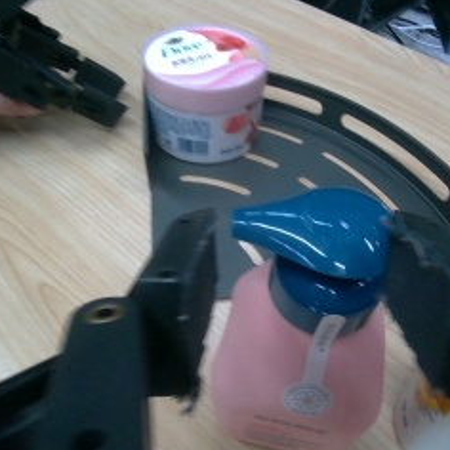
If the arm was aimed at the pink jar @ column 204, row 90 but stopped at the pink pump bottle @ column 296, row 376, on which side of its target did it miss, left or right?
right
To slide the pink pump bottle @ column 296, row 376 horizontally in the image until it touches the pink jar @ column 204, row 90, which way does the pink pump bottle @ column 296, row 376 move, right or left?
left
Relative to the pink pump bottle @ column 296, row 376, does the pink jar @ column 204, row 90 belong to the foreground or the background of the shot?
the background
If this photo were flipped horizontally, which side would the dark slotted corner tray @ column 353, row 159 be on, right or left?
left
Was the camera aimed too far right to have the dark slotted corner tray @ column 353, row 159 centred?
no
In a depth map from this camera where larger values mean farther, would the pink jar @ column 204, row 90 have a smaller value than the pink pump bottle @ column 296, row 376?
no
